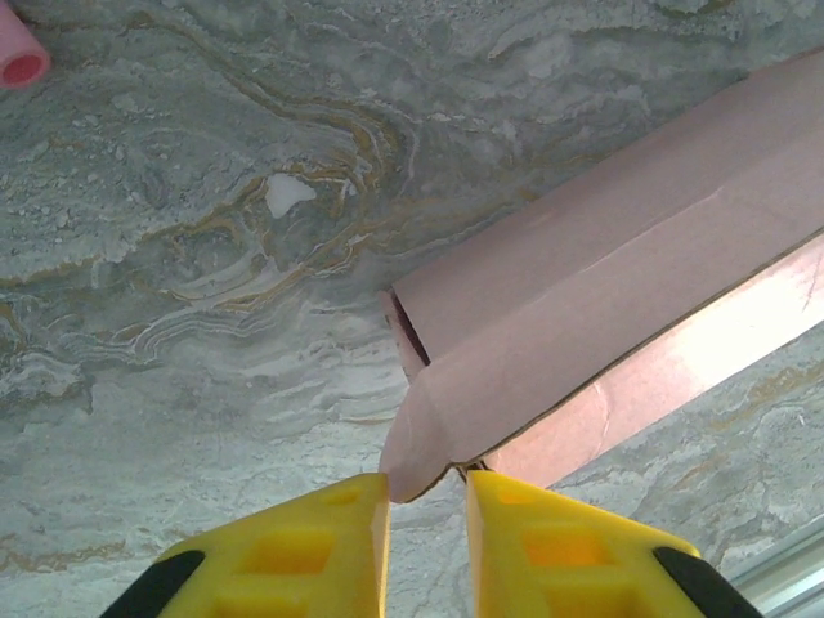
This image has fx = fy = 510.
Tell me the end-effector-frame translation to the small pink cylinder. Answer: 15.0 cm left; 7.6 cm up; 13.8 cm forward
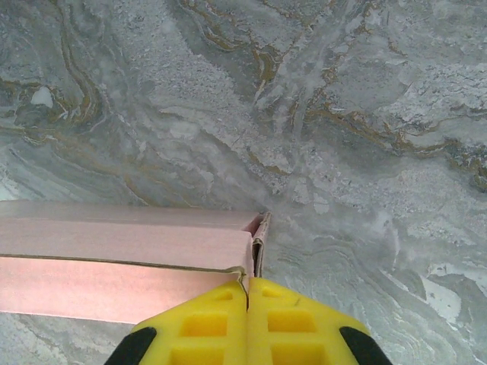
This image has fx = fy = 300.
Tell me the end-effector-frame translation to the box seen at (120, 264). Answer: 4.2 cm left; 0.6 cm up; 0.8 cm forward
